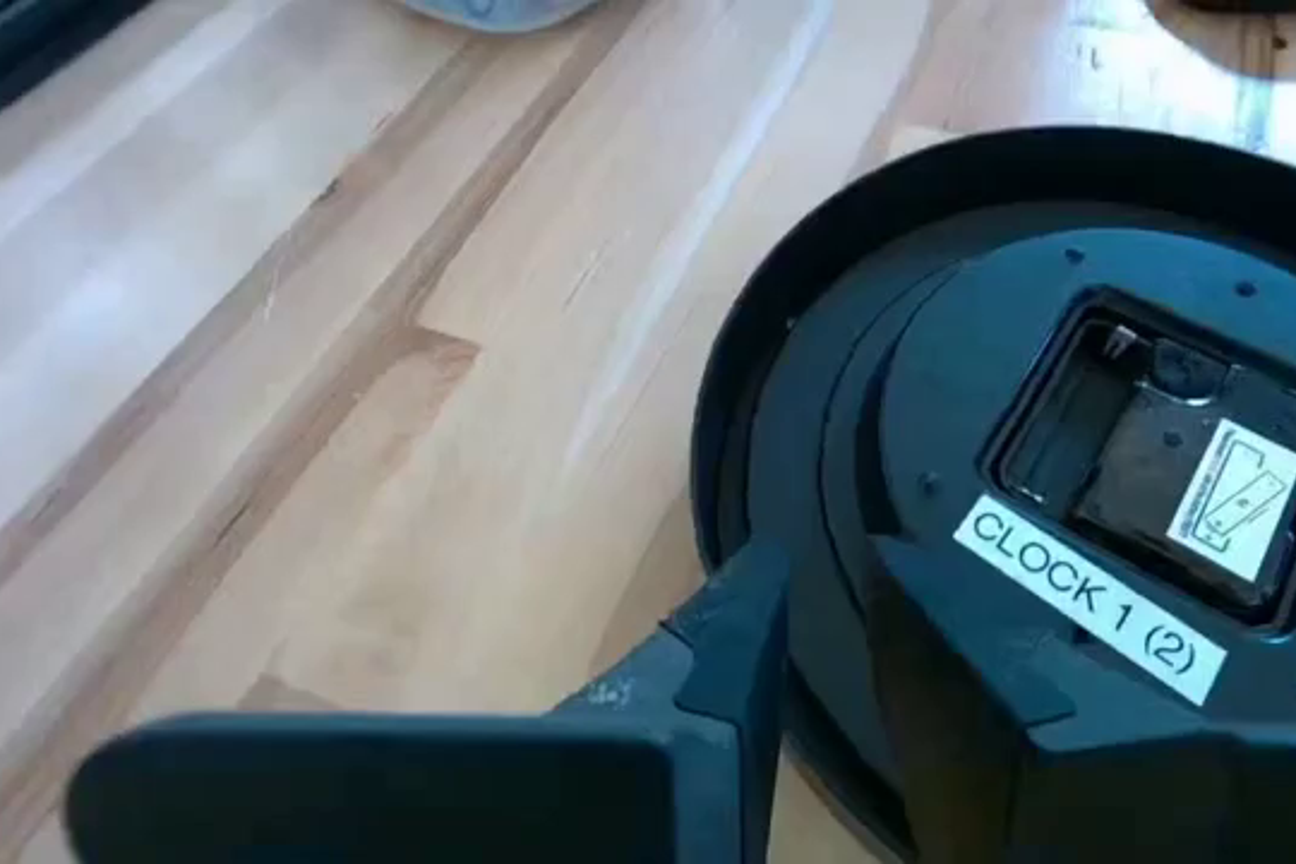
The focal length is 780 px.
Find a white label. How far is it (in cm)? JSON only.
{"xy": [1160, 644], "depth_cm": 14.1}
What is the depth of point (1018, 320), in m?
0.17
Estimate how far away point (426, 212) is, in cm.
25.1
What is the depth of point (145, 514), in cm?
19.4
